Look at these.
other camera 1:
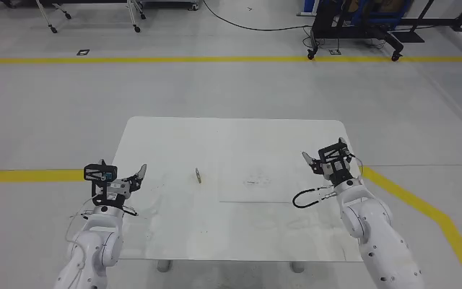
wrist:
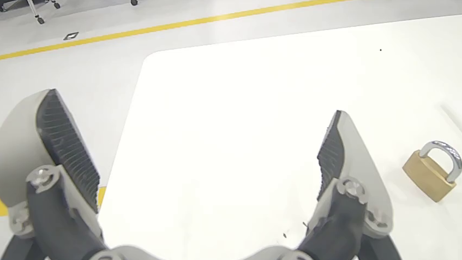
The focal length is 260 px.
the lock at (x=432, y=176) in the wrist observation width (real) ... 2.0 in
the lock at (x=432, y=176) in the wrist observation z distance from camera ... 9.6 in
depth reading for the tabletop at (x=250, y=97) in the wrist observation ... 15.5 in
